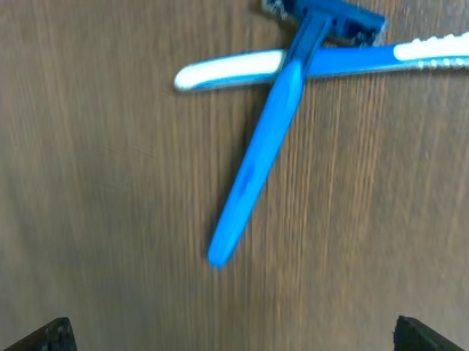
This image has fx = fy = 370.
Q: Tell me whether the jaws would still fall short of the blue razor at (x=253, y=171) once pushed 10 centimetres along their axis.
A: No.
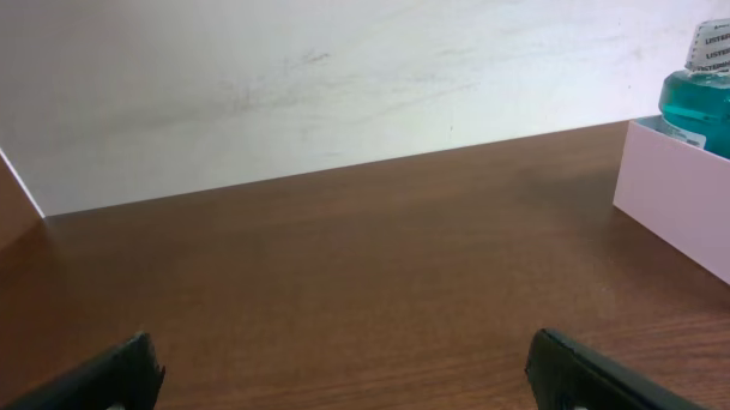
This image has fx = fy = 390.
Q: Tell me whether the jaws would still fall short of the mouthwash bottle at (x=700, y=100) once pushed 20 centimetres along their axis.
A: Yes.
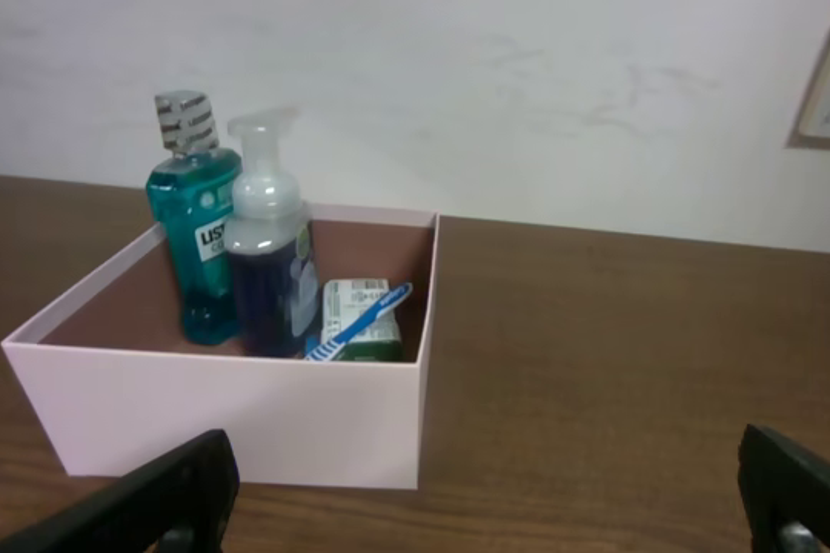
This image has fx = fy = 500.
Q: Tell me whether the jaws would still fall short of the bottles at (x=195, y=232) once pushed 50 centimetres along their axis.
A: No.
